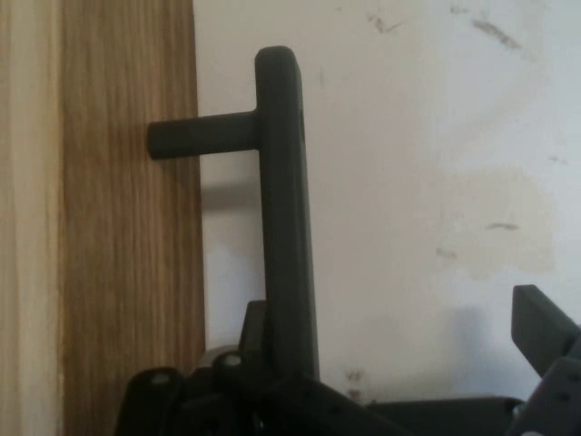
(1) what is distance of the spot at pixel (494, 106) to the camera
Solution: The distance from the camera to the spot at pixel (494, 106) is 243 millimeters.
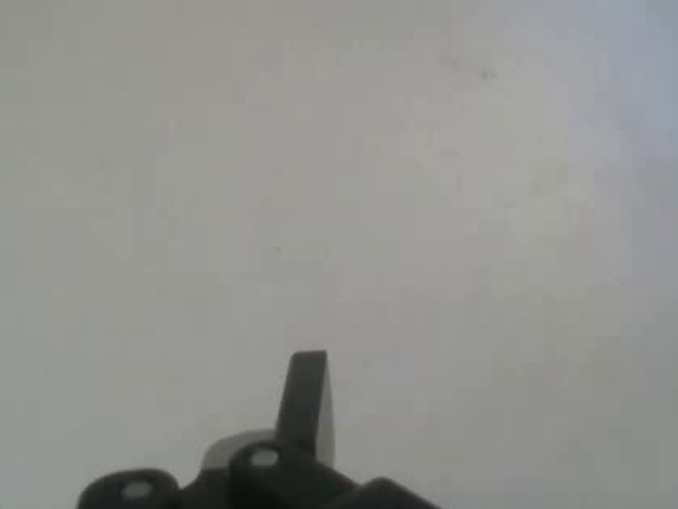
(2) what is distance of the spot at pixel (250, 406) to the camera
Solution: The distance from the camera to the spot at pixel (250, 406) is 350 millimeters.
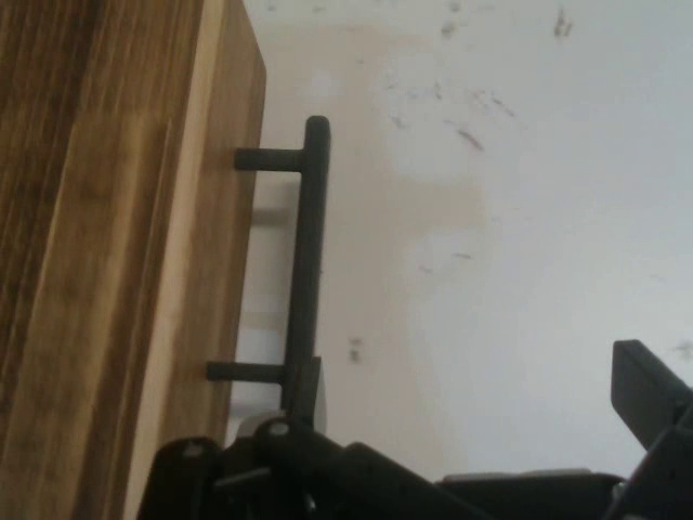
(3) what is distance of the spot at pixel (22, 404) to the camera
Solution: The distance from the camera to the spot at pixel (22, 404) is 282 millimeters.
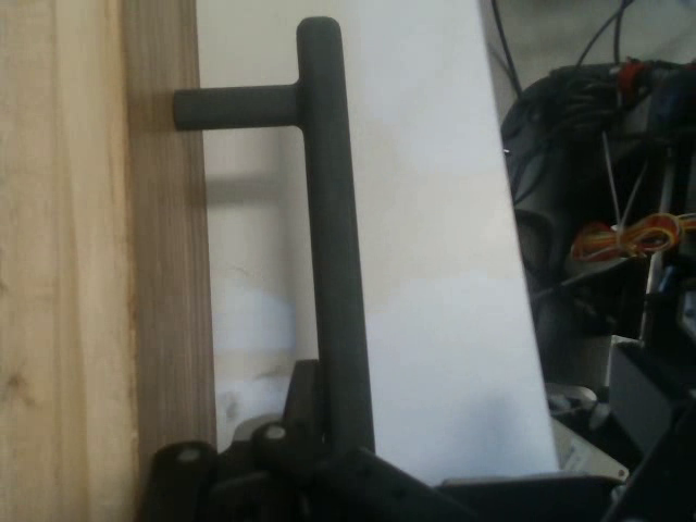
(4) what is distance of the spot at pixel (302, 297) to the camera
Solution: The distance from the camera to the spot at pixel (302, 297) is 277 millimeters.
